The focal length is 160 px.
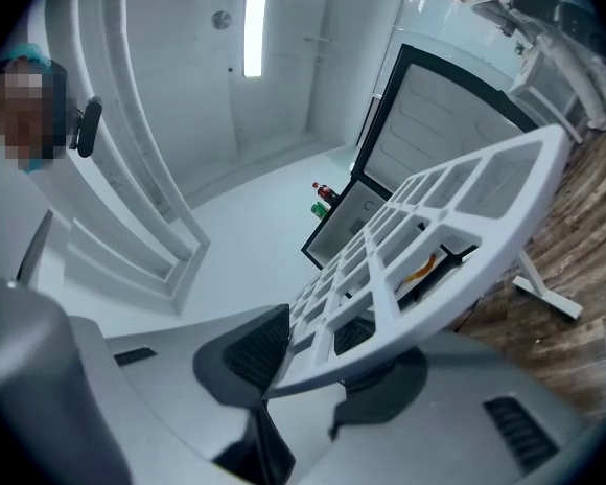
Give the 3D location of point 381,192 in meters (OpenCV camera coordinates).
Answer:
(0.251, -0.156, 0.451)

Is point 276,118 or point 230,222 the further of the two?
point 276,118

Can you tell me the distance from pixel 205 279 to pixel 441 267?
148.6cm

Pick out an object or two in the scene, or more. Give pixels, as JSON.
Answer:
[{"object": "shelf", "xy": [437, 250]}]

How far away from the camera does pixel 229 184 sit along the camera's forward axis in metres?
1.80

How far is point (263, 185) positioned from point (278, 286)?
1.20 meters

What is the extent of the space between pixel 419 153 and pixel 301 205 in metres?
1.38

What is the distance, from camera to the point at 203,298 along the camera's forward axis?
3.593ft

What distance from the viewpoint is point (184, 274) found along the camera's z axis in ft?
3.85

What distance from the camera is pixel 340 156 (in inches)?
88.91

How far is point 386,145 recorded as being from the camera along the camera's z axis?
0.36 m

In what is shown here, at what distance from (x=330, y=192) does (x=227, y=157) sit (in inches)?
85.44

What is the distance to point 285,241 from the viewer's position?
139.2cm

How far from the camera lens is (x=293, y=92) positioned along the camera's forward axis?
1.88 m

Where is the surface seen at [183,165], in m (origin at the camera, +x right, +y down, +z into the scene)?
(-1.602, -0.980, 1.673)

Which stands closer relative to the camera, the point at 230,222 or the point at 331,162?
the point at 230,222

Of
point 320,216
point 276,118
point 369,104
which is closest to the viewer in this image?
point 320,216

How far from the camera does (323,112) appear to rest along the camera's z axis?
2.30 meters
